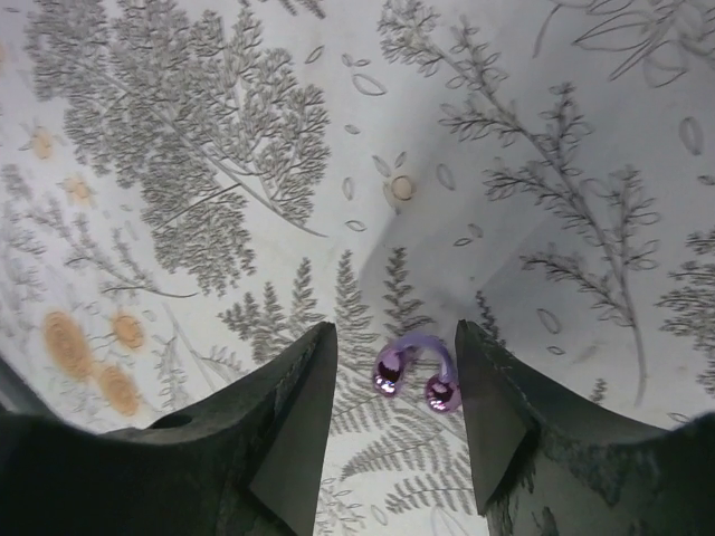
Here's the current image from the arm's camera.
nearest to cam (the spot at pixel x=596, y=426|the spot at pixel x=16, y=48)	The spot at pixel x=596, y=426
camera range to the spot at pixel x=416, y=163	14.4 cm
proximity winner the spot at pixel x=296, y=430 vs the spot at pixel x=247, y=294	The spot at pixel x=296, y=430
